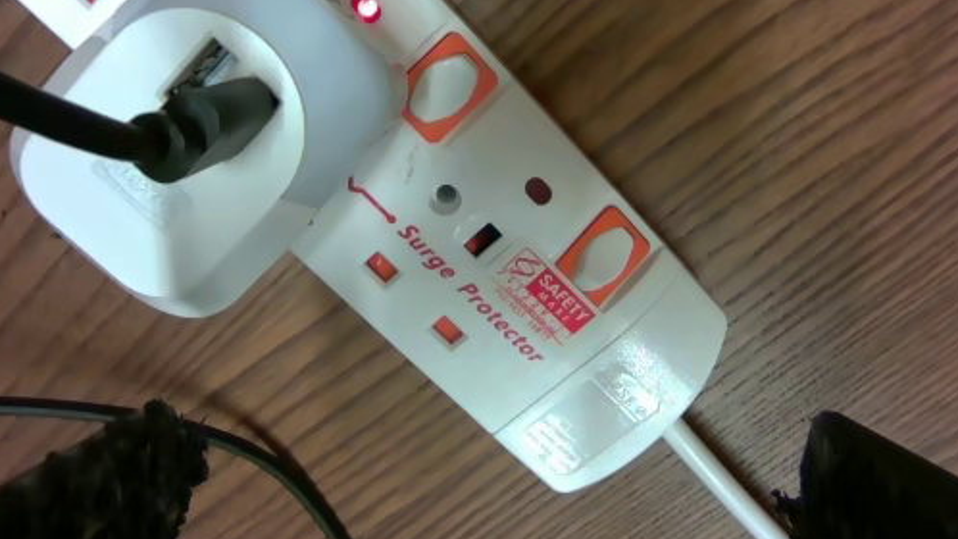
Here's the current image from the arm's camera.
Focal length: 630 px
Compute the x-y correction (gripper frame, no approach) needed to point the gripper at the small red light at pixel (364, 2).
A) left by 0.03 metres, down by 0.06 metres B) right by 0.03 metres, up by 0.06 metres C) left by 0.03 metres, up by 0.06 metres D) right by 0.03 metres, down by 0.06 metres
C
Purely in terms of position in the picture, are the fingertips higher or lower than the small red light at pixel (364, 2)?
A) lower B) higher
A
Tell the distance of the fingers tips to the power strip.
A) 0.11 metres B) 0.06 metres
B
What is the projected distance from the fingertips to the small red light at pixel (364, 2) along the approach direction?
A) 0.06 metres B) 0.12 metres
A
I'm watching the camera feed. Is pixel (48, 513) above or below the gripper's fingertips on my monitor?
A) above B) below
B
